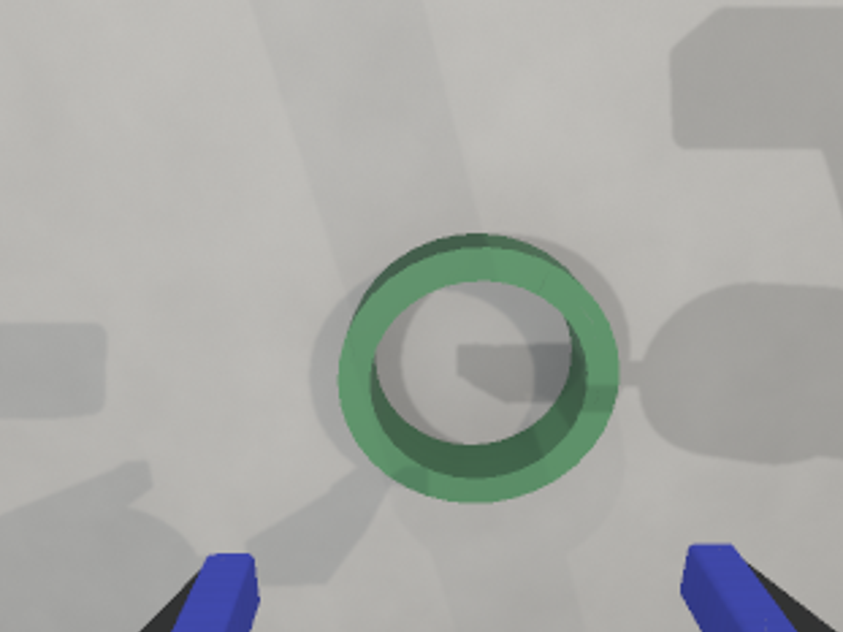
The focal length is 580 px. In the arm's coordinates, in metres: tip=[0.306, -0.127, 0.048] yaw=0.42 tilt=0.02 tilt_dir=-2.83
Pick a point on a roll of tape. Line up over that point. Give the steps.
Roll of tape: at (489, 459)
Spot straight below the gripper: (449, 344)
Gap right in the picture ≈ 0.015 m
Gap up in the picture ≈ -0.044 m
Picture right, in the arm's axes = (cos(yaw), sin(yaw)) = (cos(0.42), sin(0.42)) = (0.913, 0.408)
Picture up, in the arm's axes = (-sin(yaw), cos(yaw)) = (-0.408, 0.913)
Move = gap right · picture right + gap up · picture up = 0.015 · (0.913, 0.408) + (-0.044) · (-0.408, 0.913) = (0.032, -0.034) m
Goal = tip + move = (0.306, -0.127) + (0.032, -0.034) = (0.338, -0.161) m
Distance to move = √(0.032² + (-0.034)²) = 0.047 m
Lined up before the move (within 0.02 m)? 0.047 ≥ 0.02, so no
